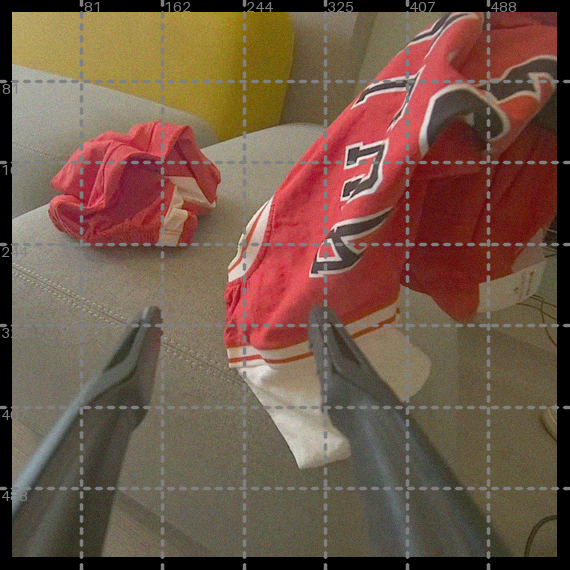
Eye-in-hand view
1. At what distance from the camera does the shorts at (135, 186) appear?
37.5 cm
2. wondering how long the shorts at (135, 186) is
19.1 cm
